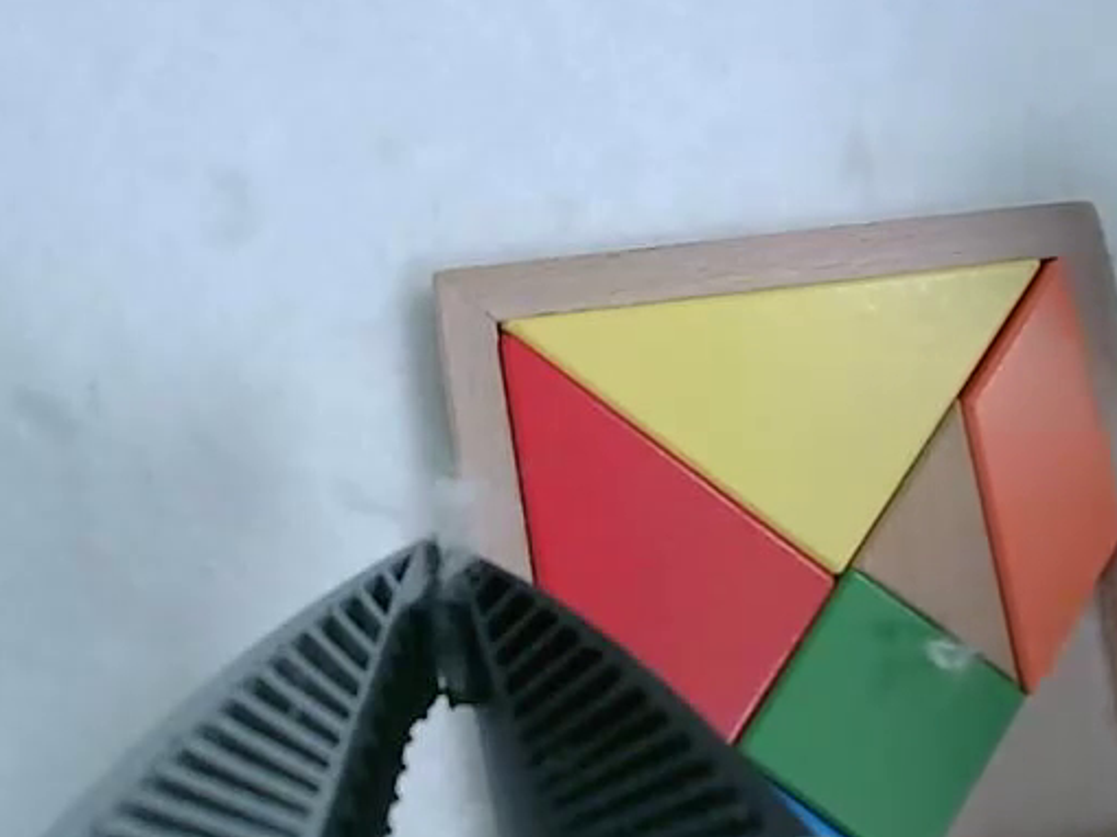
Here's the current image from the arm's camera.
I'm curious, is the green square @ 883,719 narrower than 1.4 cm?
No

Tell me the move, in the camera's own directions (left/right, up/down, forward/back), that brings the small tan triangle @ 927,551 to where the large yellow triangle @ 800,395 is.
Left by 1.9 cm, up by 2.5 cm and forward by 0.2 cm

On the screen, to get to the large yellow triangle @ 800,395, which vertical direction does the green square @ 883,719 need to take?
Up

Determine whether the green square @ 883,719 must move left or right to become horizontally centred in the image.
Left

